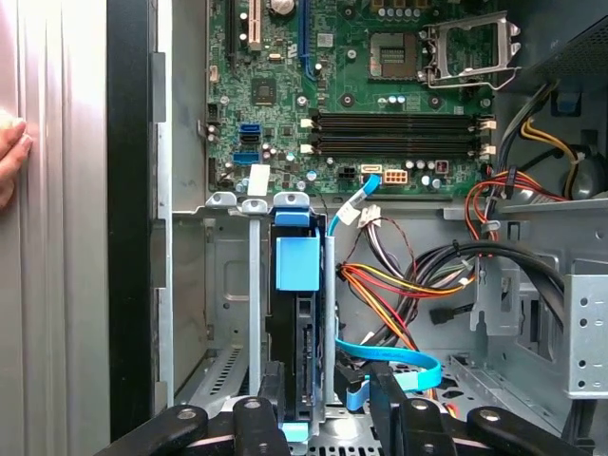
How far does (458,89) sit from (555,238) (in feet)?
0.500

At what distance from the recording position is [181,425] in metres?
0.097

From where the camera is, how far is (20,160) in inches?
13.16

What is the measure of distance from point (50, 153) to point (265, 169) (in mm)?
218

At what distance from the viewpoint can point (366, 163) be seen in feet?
1.052

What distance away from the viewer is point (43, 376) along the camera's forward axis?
1.129ft

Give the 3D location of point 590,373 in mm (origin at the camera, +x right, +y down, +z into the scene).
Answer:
(139, 68, 180)

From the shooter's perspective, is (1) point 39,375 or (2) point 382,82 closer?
(2) point 382,82

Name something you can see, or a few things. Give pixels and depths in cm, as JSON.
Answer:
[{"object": "green motherboard", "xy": [285, 90], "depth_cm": 32.0}, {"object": "dark disk", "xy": [300, 328], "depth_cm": 18.9}, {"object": "green board", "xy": [380, 95], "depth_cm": 32.1}]

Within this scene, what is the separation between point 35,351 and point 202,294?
6.73 inches

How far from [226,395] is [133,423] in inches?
2.73

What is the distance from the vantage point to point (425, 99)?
12.63 inches

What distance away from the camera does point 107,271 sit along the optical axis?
0.547 feet

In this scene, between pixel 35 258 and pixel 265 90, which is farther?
pixel 35 258

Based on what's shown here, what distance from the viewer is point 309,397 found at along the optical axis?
0.191m

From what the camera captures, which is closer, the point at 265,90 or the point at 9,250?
the point at 265,90

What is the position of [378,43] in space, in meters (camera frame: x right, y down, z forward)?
(0.064, -0.162, 0.319)

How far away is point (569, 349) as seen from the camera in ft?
0.592
